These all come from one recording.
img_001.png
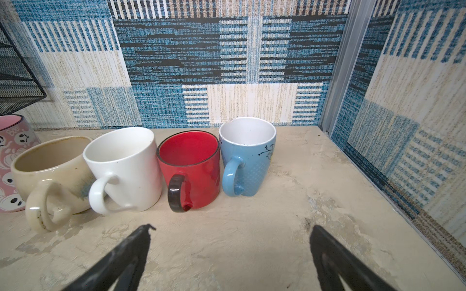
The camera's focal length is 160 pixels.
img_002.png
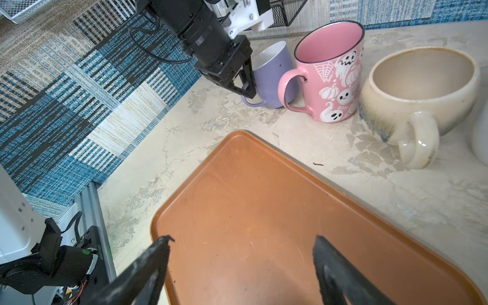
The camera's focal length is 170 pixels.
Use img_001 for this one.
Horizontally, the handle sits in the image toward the left.
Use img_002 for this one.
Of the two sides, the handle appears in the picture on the right.
